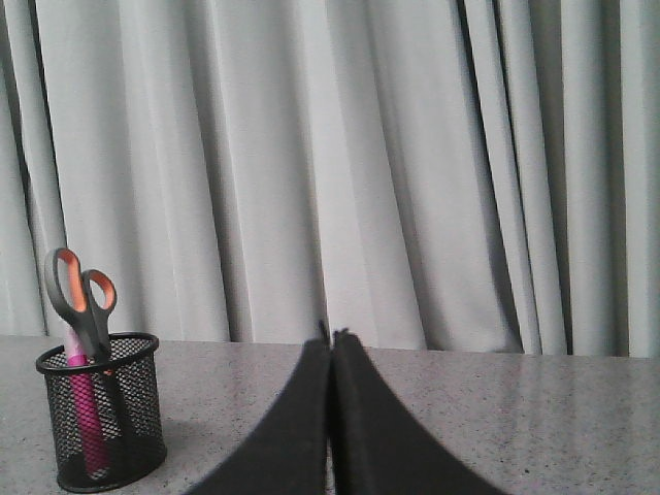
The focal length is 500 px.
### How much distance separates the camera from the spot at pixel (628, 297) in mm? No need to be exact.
about 567 millimetres

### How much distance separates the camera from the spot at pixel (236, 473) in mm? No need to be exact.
about 65 millimetres

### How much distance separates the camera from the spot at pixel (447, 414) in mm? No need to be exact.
about 454 millimetres

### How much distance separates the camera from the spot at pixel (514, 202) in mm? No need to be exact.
about 584 millimetres

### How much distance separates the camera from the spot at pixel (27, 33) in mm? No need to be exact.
about 783 millimetres

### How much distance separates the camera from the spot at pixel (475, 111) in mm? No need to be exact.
about 606 millimetres

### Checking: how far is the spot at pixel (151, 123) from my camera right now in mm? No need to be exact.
about 721 millimetres

